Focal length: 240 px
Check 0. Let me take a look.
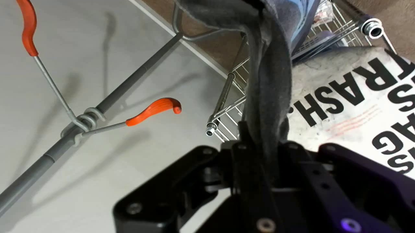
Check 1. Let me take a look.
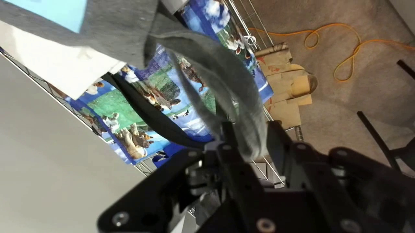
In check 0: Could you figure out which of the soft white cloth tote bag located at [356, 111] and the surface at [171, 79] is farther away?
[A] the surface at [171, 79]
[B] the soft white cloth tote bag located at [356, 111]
A
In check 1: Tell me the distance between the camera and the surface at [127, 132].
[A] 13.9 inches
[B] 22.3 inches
B
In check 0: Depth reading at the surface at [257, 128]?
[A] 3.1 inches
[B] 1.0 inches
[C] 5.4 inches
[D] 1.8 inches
C
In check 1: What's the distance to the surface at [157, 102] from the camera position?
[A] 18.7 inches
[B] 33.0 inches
A
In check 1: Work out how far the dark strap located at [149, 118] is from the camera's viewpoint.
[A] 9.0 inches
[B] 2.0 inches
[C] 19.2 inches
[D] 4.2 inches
C
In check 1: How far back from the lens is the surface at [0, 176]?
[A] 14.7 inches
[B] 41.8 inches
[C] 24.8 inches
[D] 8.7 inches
C
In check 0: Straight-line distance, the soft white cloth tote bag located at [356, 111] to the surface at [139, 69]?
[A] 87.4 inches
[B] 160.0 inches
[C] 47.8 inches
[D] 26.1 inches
D
